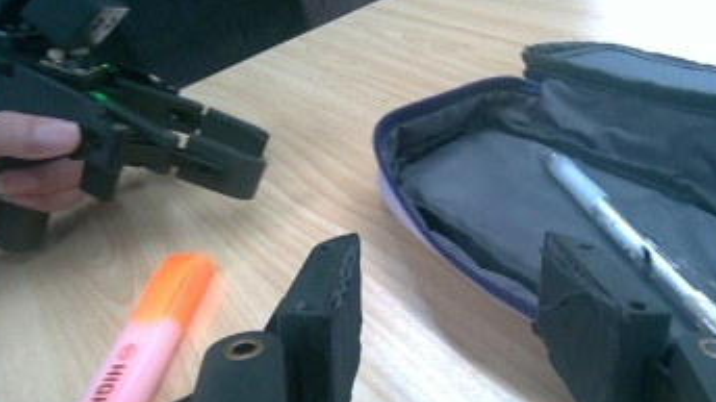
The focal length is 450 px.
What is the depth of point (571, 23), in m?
0.39
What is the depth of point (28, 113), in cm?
19.5
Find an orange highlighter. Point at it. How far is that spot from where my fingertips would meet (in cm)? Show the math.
Where the fingertips would meet: at (449, 269), depth ≈ 11.2 cm
Orange highlighter: at (117, 394), depth ≈ 17.3 cm
Ahead = object depth − fingertip depth = 17.3 − 11.2 = 6.1 cm
Right of the fingertips ≈ -12.3 cm
Down from the fingertips ≈ 5.2 cm
Straight-line distance = √(ahead² + right² + down²) = √(6.1² + (-12.3)² + 5.2²) = 14.7 cm
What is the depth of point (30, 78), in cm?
19.1
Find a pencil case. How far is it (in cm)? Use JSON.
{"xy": [712, 146], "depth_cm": 21.0}
